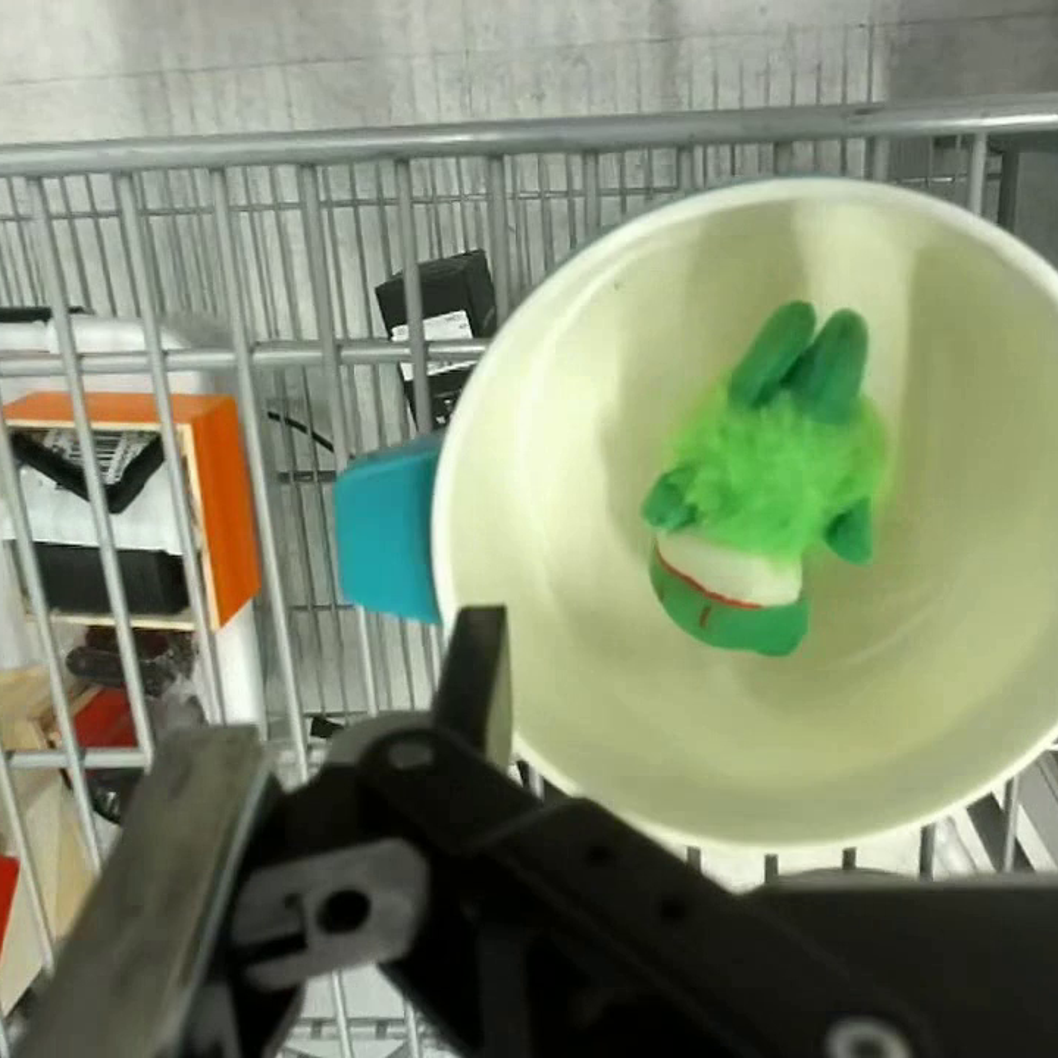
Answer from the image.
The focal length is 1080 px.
* **the toy aperture needed:** 4 cm
* **camera-to-pot distance:** 22 cm
* **the toy tip-to-tip length:** 6 cm
